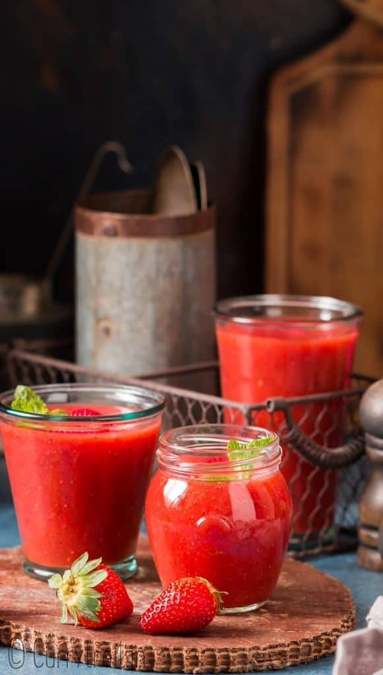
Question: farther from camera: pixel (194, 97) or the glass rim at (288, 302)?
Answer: Pixel (194, 97).

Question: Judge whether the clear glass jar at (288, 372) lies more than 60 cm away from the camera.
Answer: Yes.

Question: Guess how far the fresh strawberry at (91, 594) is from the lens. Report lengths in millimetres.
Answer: Roughly 886 mm.

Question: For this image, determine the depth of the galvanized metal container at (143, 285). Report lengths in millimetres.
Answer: Roughly 1179 mm.

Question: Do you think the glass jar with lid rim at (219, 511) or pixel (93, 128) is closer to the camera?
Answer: The glass jar with lid rim at (219, 511).

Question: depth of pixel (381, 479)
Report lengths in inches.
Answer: Roughly 40.4 in.

